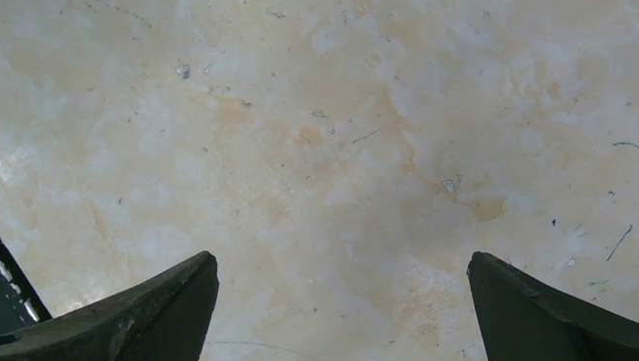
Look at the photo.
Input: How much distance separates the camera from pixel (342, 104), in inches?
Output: Depth: 9.7 in.
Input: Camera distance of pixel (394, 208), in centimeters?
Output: Looks like 24.5 cm.
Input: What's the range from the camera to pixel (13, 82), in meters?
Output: Roughly 0.282 m.
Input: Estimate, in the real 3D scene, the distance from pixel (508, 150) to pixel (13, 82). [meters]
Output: The distance is about 0.304 m.
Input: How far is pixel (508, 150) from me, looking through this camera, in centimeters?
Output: Looks like 23.2 cm.
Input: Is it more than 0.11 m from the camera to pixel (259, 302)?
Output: yes
